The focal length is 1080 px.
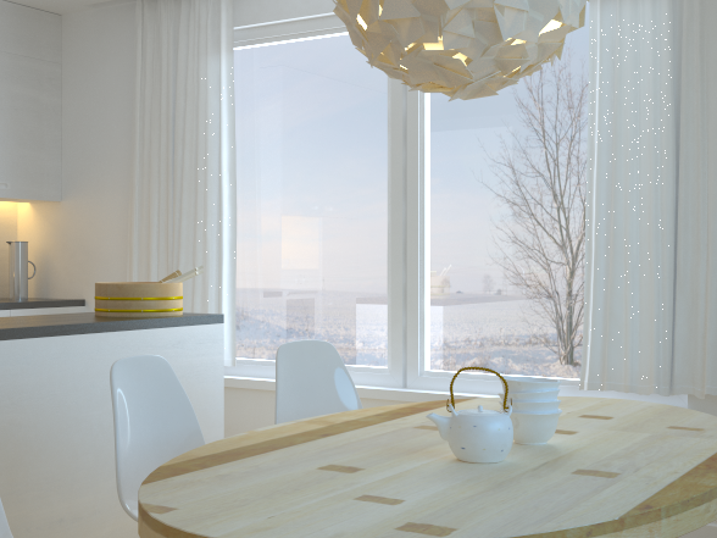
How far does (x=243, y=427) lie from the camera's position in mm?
5860

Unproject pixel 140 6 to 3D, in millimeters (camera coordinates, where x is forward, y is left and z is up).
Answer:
(6115, 1250, 1510)

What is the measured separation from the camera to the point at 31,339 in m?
3.67

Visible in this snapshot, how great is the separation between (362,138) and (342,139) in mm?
124

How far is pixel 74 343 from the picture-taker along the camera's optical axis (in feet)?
12.6

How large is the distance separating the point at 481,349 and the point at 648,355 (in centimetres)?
87

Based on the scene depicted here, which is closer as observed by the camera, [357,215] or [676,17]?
[676,17]

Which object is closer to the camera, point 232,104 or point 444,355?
point 444,355

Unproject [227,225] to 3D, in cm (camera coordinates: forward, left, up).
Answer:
(584, 71, 24)

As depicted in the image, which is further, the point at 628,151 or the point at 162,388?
the point at 628,151

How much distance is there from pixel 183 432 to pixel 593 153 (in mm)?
2506

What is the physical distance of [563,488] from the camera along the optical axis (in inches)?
86.1

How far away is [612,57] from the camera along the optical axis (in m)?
4.86

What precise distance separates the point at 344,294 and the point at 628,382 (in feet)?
5.16

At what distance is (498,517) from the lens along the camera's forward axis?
1.93 m

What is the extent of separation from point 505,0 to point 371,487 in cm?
112

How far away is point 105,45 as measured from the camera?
250 inches

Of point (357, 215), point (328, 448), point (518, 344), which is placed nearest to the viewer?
point (328, 448)

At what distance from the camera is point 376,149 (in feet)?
18.2

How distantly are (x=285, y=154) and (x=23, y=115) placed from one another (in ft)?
5.47

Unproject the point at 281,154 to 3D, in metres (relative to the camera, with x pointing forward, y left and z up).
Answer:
(5.84, 0.42, 0.62)

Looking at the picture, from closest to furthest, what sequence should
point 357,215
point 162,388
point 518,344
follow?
point 162,388, point 518,344, point 357,215

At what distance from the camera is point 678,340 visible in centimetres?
466
